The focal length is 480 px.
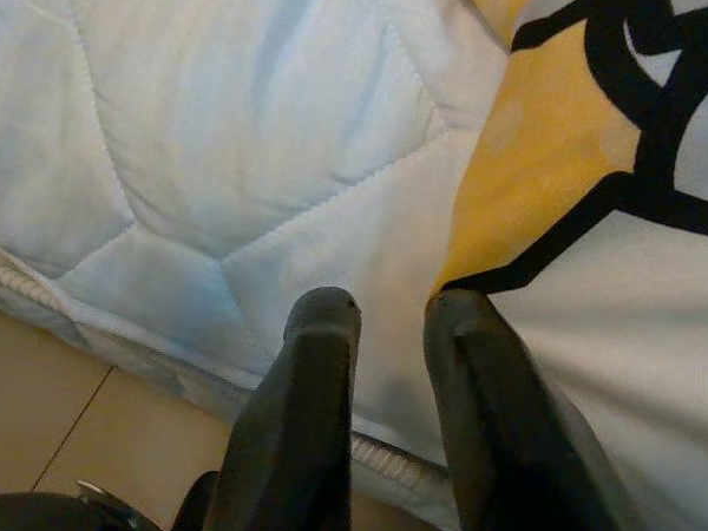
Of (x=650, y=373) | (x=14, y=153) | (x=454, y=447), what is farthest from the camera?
(x=14, y=153)

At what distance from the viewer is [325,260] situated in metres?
0.138

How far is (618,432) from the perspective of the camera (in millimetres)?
101

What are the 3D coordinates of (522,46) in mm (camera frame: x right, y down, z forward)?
(41, -53, 115)

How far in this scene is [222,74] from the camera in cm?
14.7

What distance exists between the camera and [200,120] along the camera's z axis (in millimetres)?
149

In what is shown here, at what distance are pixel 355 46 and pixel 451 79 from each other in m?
0.032

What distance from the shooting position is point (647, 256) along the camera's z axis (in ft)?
0.306

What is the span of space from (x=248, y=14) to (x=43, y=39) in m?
0.082

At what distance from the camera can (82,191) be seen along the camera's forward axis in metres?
0.169

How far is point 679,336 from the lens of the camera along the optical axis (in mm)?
92

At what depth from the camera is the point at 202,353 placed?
175 mm

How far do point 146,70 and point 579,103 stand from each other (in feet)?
0.432

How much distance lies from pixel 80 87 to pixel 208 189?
0.209 ft

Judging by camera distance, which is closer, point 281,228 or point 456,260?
point 456,260

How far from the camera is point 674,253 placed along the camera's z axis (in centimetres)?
9.1

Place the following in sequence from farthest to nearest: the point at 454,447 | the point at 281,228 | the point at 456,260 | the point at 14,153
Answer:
the point at 14,153 > the point at 281,228 > the point at 456,260 > the point at 454,447

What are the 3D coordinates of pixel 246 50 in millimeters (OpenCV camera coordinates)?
(-33, -66, 146)

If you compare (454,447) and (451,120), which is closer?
(454,447)

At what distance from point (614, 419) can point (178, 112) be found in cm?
14.6

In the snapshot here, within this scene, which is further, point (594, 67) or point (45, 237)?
point (45, 237)

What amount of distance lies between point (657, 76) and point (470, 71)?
45 mm

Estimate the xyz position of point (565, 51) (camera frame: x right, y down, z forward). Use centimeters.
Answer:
(4.6, -4.7, 10.5)
